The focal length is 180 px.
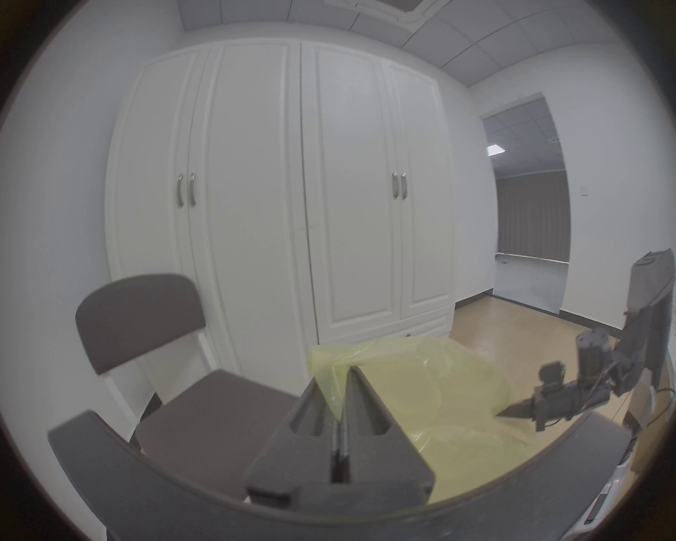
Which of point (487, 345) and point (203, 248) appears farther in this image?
point (487, 345)

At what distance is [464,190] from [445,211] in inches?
46.99

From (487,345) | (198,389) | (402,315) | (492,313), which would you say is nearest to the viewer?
(198,389)

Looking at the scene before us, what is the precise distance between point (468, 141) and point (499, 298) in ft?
6.42

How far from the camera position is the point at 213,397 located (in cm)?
39.5

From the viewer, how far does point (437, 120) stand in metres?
0.71

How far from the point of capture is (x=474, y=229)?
1.69 meters

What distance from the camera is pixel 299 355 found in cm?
69.0

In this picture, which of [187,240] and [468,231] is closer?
[187,240]

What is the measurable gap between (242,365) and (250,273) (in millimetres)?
373

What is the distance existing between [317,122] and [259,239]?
481 millimetres

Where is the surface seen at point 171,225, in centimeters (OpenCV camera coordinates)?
(-54.9, -15.0, 46.5)

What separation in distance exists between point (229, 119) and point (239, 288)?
0.60 m

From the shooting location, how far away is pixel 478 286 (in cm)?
187.2

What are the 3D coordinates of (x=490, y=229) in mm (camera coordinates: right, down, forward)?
(1882, -518, 1805)

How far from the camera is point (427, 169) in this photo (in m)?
0.74

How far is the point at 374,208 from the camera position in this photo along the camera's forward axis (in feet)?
2.25

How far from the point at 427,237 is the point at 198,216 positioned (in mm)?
924

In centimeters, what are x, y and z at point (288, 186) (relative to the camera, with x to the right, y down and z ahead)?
(-16.5, -28.7, 57.2)

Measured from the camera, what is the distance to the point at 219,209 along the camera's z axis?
20.19 inches

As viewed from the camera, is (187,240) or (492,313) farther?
(492,313)

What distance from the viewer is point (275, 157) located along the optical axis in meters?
0.54

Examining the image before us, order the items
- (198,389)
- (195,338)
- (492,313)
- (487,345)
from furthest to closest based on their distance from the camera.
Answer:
1. (492,313)
2. (487,345)
3. (195,338)
4. (198,389)
